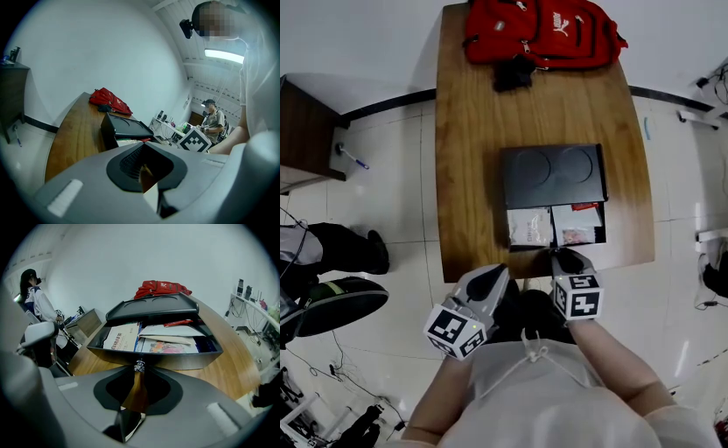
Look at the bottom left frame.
Question: What is the true 3D distance from point x=98, y=353 to point x=195, y=312? Measure in inches. Reply in plain English.
Answer: About 9.6 in.

Question: Point x=164, y=280 and point x=100, y=335: distance? Measure in inches. Reply in plain English.
Answer: approx 35.6 in

Question: From the camera, how far is point x=112, y=284? Measure in inches. Reply in plain English.
Answer: Approximately 30.6 in.

Question: Which of these two is further from the camera: point x=90, y=320, point x=144, y=282? Reply in plain English.
Answer: I think point x=90, y=320.

Question: Ranking point x=100, y=335 and point x=98, y=353 by distance from the camera, which comes out farther? Reply in plain English.
Answer: Point x=100, y=335.

Question: Please estimate how far point x=144, y=282 lies from point x=112, y=284. Measure in inches. Reply in plain English.
Answer: Best guess: 20.4 in.

